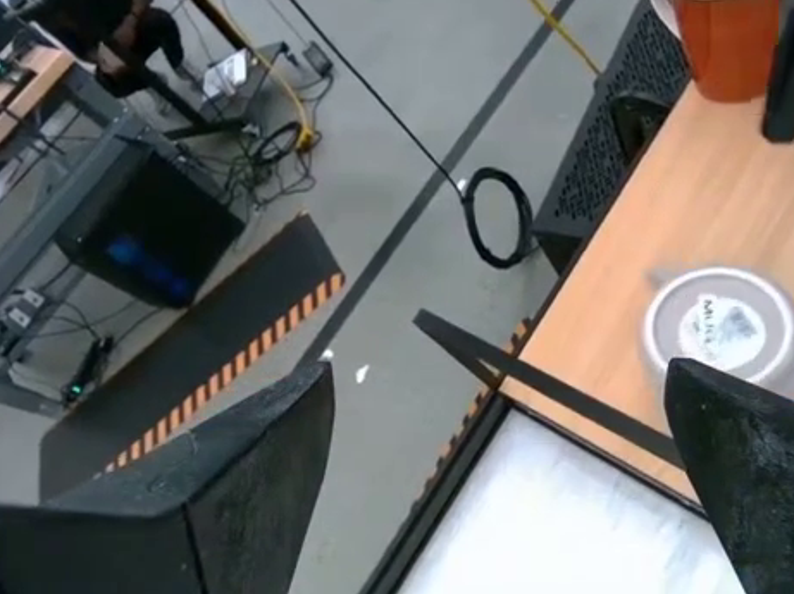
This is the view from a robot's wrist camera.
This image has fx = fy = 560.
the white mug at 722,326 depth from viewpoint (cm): 31.9
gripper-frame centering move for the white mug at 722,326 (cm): right: 14.4, down: 7.2
